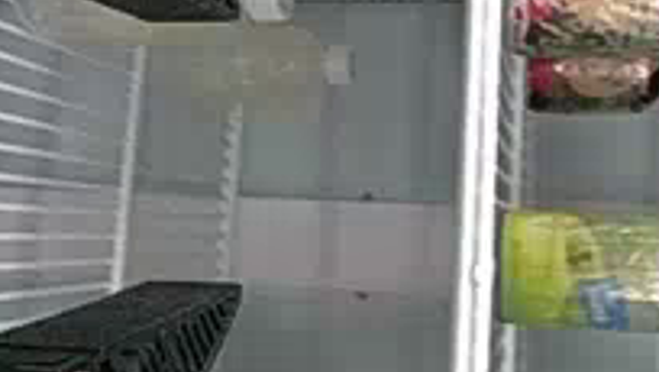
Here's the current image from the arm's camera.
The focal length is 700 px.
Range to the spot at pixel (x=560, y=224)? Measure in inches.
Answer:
Estimated at 12.5 inches.
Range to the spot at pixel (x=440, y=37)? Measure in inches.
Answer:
Estimated at 26.1 inches.
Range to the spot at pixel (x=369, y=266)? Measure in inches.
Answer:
Estimated at 26.5 inches.
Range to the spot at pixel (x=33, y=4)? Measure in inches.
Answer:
Estimated at 17.9 inches.
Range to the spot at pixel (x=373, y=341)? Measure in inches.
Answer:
Estimated at 26.4 inches.
